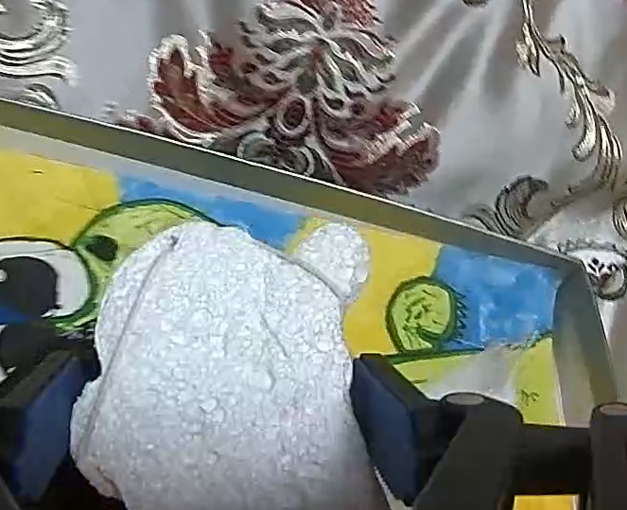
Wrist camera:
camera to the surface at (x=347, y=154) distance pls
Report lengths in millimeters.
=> About 354 mm.
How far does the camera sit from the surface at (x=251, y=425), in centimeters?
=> About 12.2 cm.
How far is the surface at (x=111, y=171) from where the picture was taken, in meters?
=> About 0.318 m.
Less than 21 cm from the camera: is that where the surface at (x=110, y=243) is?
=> Nope.
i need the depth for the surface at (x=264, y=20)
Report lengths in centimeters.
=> About 34.2 cm.
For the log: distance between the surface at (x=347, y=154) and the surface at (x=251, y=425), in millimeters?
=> About 247 mm.
